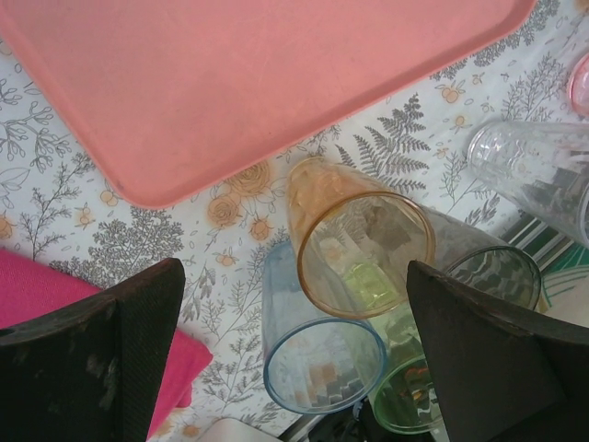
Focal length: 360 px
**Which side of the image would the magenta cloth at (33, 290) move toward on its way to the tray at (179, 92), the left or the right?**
right

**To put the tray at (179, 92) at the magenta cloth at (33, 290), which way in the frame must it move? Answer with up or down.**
down

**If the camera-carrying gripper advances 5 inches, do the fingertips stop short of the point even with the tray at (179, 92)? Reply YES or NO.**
YES

